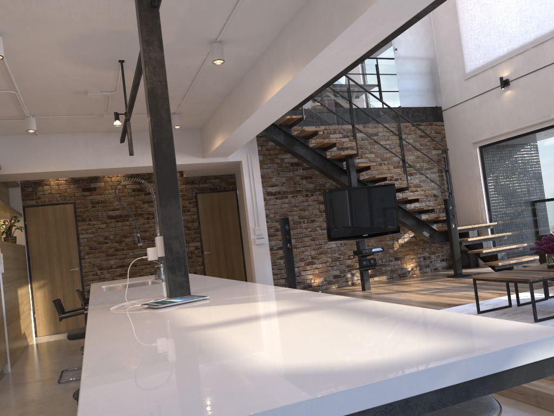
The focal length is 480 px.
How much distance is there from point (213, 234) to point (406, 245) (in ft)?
11.4

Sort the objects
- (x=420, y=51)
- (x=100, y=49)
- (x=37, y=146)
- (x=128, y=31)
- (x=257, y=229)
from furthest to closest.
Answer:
(x=420, y=51), (x=257, y=229), (x=37, y=146), (x=100, y=49), (x=128, y=31)

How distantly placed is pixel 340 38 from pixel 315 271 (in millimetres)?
4849

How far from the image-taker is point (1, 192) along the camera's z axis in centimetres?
696

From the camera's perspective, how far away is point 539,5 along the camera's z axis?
22.2ft

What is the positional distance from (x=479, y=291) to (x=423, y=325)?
17.0 ft

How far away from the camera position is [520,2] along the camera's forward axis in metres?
7.07

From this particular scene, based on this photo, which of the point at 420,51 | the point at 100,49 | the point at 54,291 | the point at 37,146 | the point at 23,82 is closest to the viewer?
the point at 100,49

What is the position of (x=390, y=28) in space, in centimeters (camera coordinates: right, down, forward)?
(76, -125, 321)

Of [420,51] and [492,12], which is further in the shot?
[420,51]

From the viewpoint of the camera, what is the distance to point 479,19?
781cm

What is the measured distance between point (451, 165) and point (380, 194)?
7.94 ft

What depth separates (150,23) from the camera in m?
2.33

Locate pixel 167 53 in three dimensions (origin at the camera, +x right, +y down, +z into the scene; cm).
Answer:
(-97, -144, 427)

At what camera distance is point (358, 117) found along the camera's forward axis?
7.03m

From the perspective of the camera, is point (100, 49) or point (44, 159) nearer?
point (100, 49)

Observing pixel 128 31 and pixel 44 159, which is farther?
pixel 44 159

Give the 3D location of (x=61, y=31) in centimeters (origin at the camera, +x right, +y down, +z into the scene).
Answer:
(-163, -139, 363)

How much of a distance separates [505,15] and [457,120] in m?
1.81

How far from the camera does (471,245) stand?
7836 mm

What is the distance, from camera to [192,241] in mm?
8737

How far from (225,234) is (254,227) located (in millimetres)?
1745

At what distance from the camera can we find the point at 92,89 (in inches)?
194
